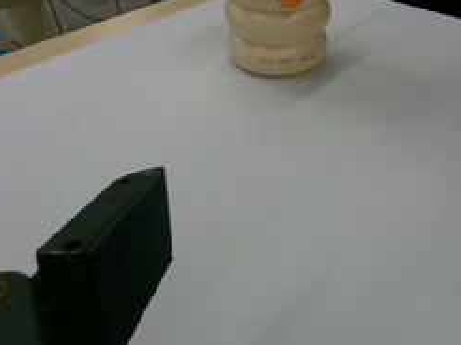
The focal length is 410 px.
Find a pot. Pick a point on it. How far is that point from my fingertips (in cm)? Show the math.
Where the fingertips would meet: at (323, 188), depth ~ 11.4 cm
Pot: at (278, 12), depth ~ 35.6 cm
Forward = object depth - fingertip depth = 35.6 - 11.4 = 24.2 cm
Right of the fingertips ~ -1.9 cm
Down from the fingertips ~ -13.8 cm
Straight-line distance = sqrt(forward**2 + right**2 + down**2) = sqrt(24.2**2 + (-1.9)**2 + (-13.8)**2) = 27.9 cm
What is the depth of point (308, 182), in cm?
29.3
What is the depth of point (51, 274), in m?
0.065
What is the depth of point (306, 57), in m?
0.389
